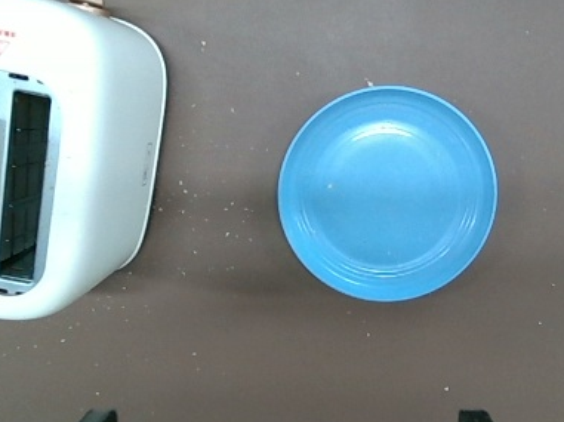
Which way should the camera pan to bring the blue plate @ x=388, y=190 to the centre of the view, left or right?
right
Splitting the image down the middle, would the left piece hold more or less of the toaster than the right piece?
more
